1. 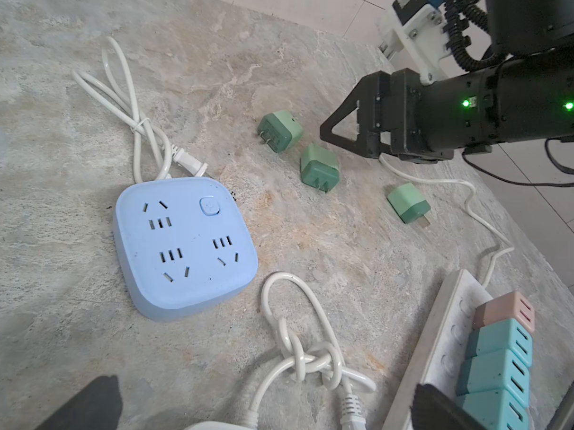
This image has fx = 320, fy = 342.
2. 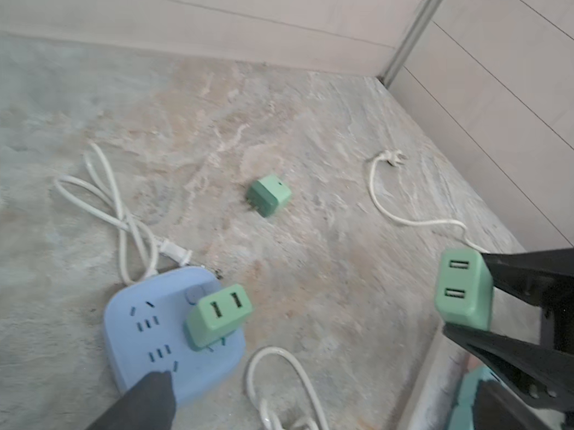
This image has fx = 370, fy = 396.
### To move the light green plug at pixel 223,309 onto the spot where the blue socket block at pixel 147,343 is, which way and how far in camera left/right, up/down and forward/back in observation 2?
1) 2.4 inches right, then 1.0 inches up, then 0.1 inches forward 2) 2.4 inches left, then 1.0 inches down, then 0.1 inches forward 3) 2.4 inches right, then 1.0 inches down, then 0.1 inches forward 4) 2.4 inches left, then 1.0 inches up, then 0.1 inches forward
2

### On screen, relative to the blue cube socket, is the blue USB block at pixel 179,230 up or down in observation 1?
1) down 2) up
2

